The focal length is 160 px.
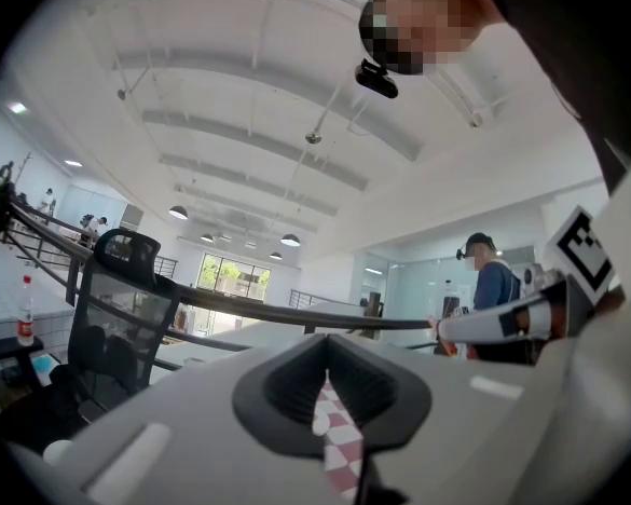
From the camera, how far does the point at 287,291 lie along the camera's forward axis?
5.940 meters

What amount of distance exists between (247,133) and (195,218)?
4495 millimetres

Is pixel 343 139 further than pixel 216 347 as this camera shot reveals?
Yes

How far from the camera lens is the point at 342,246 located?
416.8 cm

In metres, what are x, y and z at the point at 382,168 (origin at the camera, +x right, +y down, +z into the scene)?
(1.389, -1.765, 3.038)

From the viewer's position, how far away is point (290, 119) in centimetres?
232.4

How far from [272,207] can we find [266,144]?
8.334 ft

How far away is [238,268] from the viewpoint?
5.549 m

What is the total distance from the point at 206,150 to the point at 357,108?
3515mm

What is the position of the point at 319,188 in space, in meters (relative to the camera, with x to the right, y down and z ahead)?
(0.107, -1.690, 4.104)

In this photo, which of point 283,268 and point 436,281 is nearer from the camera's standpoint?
point 436,281

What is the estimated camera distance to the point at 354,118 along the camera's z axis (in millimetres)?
1815

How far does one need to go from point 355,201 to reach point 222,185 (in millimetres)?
3873

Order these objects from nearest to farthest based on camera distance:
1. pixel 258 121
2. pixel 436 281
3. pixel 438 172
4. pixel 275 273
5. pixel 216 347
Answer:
pixel 216 347 → pixel 438 172 → pixel 258 121 → pixel 436 281 → pixel 275 273

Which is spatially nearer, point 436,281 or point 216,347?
point 216,347

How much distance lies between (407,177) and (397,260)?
8.432 ft

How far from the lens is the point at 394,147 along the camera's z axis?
2.172 m

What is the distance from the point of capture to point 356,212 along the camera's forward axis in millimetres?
3951

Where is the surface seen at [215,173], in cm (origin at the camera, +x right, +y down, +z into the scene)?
(-273.9, -215.5, 380.8)

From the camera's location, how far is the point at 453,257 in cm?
307.4

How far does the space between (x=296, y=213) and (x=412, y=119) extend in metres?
4.232

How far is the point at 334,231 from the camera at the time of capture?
4.755 metres

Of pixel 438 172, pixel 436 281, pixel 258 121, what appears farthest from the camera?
pixel 436 281
